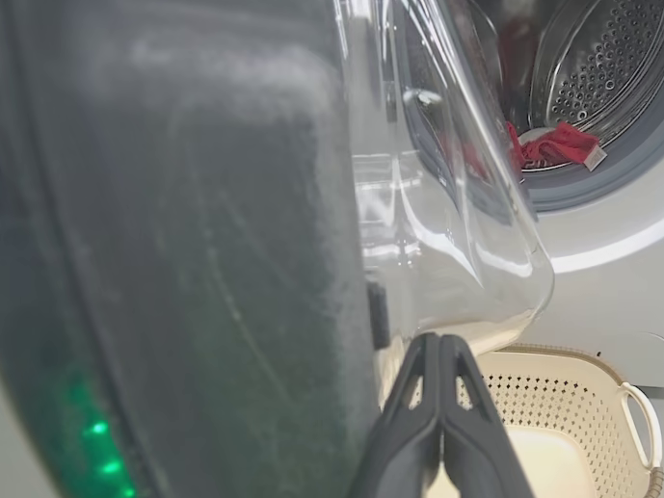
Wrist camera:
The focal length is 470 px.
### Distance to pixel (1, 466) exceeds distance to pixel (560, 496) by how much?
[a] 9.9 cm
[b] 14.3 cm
b

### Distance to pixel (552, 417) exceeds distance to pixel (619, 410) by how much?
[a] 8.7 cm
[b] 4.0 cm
a

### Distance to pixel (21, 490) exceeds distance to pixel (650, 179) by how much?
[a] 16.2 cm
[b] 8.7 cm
a

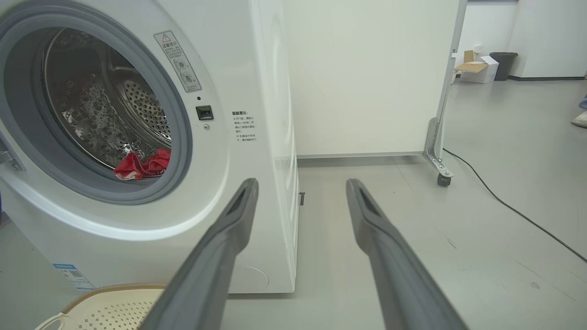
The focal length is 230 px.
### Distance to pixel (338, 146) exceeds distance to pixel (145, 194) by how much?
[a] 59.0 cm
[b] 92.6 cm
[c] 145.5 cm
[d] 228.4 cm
a

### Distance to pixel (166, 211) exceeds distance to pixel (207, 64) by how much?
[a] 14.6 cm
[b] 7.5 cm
a

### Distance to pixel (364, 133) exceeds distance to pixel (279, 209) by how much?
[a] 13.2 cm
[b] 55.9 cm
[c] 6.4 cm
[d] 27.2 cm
b

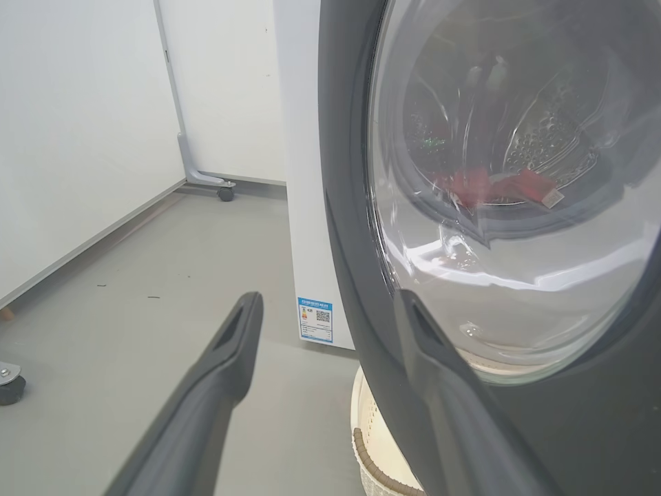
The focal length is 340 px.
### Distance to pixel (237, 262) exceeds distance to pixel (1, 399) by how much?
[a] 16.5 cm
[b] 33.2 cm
b

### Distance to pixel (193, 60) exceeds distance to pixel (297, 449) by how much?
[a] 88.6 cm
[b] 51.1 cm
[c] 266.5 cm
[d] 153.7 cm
b

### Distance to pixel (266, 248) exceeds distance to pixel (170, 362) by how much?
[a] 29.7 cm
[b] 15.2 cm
a

